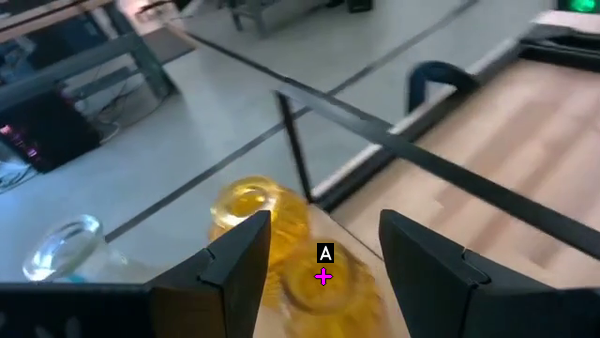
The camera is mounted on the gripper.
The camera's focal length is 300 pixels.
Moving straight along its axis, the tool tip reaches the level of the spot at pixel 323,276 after 2.7 cm.
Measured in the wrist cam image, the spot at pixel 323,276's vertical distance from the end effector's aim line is 4.4 cm down.
